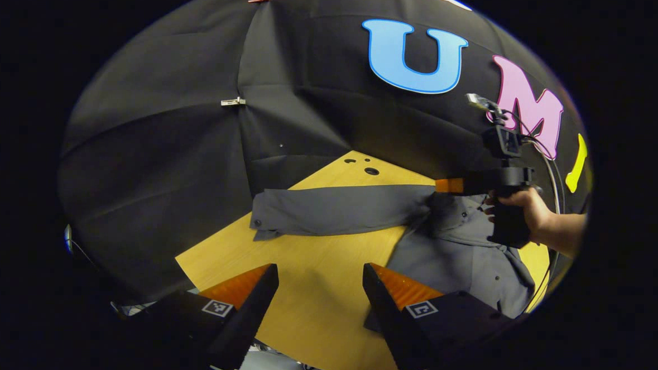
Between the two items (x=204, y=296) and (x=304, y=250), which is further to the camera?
(x=304, y=250)

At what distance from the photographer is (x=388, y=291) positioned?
3.86 inches

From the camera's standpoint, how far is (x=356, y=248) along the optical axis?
0.33 metres

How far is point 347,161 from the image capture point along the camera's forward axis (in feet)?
2.36

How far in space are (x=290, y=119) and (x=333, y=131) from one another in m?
0.20

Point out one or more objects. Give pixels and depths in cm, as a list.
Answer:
- tabletop (322, 262): 29.1 cm

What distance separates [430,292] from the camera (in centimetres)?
8.4

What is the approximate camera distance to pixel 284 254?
0.30 meters

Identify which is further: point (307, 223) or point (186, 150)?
point (186, 150)

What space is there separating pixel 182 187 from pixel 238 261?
480 mm

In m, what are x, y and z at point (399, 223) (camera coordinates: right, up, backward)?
(0.172, -0.105, -0.399)

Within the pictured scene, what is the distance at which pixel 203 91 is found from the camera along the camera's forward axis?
0.45 m

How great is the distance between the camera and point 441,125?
0.47 m

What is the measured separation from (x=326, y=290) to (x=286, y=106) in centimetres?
73.3

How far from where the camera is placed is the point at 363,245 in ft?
1.09

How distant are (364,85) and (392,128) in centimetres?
20.7

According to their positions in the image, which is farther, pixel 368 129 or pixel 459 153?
pixel 368 129

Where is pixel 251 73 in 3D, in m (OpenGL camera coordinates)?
(-0.301, 0.509, -0.536)
